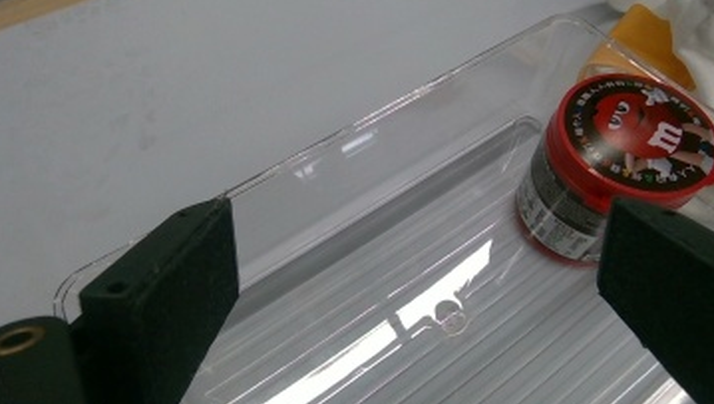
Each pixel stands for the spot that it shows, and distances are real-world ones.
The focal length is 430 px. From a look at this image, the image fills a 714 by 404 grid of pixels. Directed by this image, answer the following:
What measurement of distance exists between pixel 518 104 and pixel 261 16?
209mm

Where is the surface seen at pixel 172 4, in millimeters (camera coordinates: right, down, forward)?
(-152, -163, 356)

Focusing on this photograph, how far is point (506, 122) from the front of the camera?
0.272 meters

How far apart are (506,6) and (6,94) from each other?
0.377m

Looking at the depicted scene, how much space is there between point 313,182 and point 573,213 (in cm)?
14.4

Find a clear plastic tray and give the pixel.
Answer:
(349, 202)

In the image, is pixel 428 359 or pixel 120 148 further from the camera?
pixel 120 148

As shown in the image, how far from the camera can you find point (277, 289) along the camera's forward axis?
0.229 m

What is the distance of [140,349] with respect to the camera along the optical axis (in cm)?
6.5

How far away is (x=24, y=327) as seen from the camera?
65 millimetres

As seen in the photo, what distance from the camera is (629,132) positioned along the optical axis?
16.7 cm

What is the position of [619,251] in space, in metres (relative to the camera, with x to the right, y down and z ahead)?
(0.053, 0.010, 0.084)

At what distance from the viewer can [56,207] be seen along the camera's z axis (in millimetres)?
265

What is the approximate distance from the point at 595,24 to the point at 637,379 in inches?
9.96

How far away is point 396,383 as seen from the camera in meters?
0.202

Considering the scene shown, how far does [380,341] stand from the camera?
21.2 centimetres

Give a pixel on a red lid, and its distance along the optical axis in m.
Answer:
[619,166], 0.161 m

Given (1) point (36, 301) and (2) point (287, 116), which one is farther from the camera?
(2) point (287, 116)

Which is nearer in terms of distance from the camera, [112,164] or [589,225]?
[589,225]
